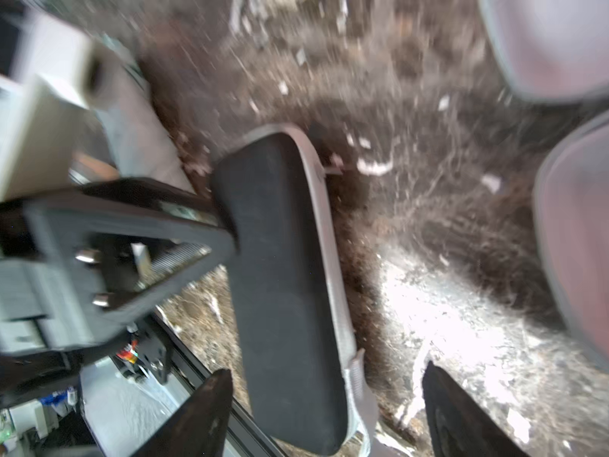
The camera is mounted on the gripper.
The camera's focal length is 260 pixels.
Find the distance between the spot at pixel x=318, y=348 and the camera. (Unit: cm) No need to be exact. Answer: Roughly 13 centimeters.
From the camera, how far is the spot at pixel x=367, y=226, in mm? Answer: Roughly 153 millimeters.
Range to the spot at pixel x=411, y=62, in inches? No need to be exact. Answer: Roughly 5 inches.
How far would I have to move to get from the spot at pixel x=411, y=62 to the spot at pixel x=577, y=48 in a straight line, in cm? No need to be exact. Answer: Roughly 6 centimeters.
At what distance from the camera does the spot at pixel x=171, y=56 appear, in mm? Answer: Roughly 244 millimeters.
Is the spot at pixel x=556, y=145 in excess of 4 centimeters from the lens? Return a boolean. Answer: True
